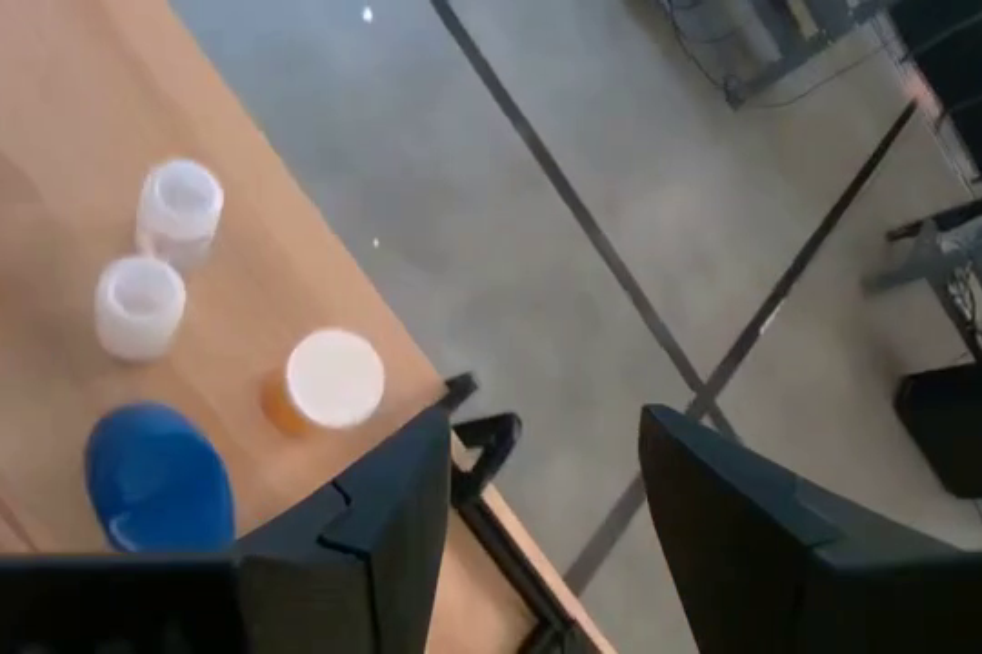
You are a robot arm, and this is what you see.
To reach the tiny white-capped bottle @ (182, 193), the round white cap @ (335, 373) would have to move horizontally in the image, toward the left.
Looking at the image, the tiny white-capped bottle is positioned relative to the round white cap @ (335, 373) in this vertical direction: up.
